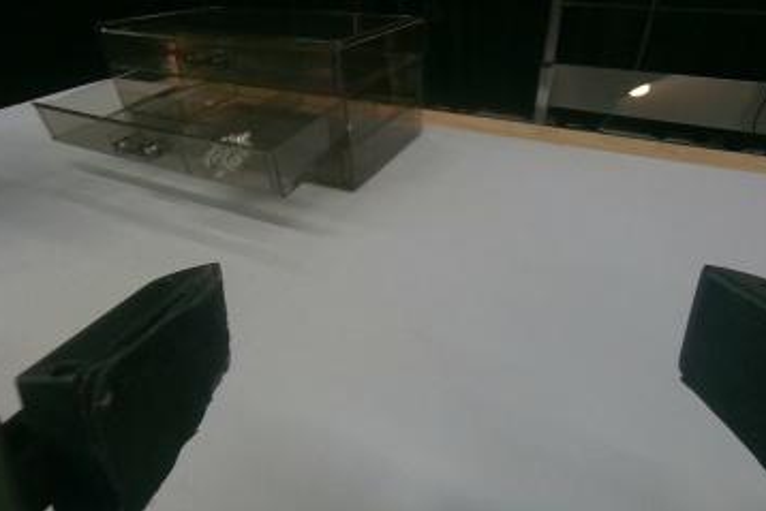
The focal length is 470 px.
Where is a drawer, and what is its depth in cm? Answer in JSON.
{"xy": [215, 122], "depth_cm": 36.5}
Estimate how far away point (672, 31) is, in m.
1.581
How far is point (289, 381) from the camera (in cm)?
20.6
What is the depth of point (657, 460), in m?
0.173
